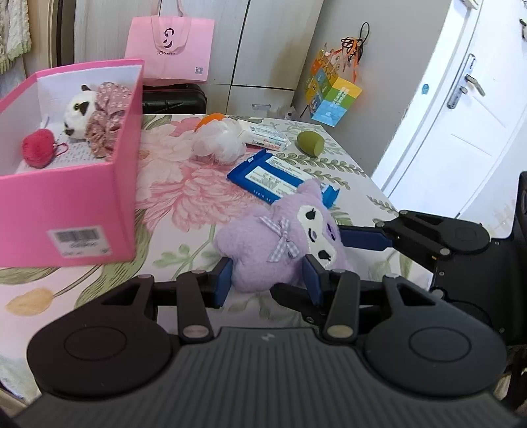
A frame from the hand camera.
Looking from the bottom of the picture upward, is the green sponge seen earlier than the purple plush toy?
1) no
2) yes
1
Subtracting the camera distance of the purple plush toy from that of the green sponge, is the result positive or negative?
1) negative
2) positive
2
